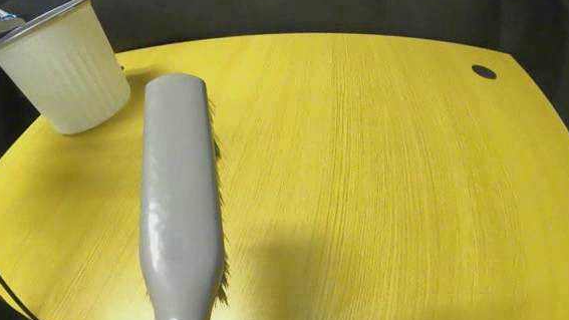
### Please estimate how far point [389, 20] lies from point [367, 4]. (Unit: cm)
They're about 6.3 centimetres apart.

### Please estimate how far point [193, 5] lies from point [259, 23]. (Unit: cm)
They're about 16.0 centimetres apart.

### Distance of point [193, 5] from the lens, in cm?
Looks like 66.3 centimetres.

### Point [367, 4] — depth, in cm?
Looks like 62.9 centimetres.

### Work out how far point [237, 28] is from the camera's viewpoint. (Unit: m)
Estimated at 0.708 metres.

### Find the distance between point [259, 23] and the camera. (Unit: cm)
Maybe 69.7 centimetres.

